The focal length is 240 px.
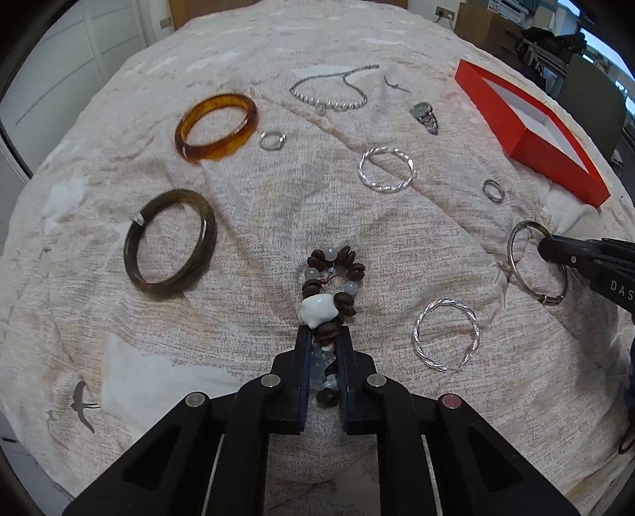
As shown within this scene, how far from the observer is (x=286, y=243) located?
0.134 metres

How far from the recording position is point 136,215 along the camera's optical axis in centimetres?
13.8

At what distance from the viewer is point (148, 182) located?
14.8 cm

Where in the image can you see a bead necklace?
(330, 95)

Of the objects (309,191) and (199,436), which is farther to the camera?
(309,191)

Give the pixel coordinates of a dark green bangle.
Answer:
(171, 244)

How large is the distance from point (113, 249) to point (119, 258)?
0.011m

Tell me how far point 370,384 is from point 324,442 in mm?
46

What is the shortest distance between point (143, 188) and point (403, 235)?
19.2 cm

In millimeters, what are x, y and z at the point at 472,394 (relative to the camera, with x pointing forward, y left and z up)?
(99, -79, -65)

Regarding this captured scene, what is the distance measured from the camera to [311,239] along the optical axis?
0.135m

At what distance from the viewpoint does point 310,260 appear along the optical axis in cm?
12.8

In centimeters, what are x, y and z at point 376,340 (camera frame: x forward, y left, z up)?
(11.5, -2.6, -3.5)

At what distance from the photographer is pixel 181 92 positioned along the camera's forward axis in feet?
0.683

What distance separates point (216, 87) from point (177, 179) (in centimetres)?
15.7

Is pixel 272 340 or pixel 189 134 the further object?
pixel 189 134

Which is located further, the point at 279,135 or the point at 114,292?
the point at 279,135

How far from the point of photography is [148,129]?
0.171 meters

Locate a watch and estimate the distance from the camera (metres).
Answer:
[425,115], 0.178 metres

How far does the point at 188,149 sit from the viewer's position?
0.505 feet

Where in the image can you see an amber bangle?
(216, 127)
